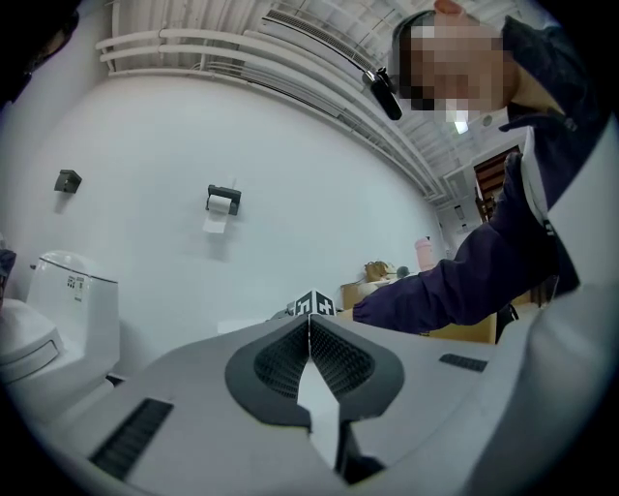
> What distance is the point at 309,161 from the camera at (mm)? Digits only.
1164
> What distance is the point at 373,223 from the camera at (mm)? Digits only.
1460
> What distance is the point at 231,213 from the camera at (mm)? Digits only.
731
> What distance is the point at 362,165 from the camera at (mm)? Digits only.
1690
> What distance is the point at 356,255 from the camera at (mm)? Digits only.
1188
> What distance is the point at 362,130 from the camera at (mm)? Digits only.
2014
